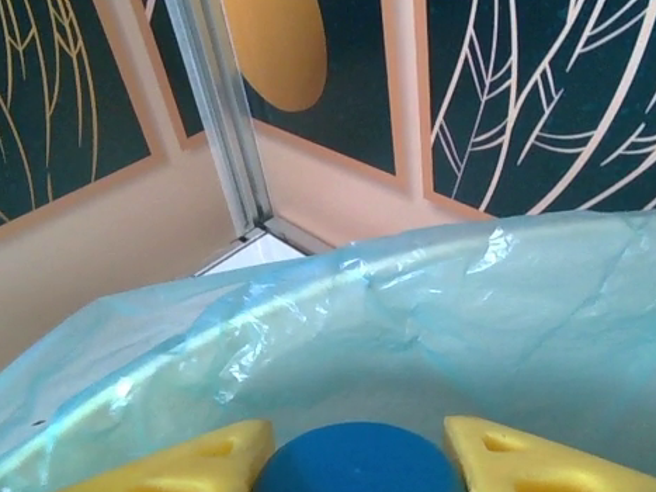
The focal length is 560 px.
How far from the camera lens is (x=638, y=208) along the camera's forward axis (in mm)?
324

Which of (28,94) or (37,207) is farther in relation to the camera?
(37,207)

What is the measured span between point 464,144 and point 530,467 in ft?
1.172

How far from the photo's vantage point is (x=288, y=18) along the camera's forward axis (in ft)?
1.585

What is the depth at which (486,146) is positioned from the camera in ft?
1.279

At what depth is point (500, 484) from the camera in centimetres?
6.7

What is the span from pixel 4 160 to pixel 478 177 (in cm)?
41.6

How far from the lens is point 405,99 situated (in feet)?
1.400

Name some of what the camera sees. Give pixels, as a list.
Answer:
- light blue bag [488, 307]

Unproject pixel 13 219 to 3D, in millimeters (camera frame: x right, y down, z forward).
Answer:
(-297, -25, 530)

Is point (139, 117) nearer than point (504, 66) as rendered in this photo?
No

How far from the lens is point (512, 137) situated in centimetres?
36.9

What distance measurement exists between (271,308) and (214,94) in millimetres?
544

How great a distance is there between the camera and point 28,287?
56.1 centimetres

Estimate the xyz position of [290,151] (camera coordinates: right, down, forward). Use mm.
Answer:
(-40, -102, 597)

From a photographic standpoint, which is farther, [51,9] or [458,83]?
[51,9]

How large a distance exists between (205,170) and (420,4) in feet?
1.166

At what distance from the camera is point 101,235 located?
594 millimetres
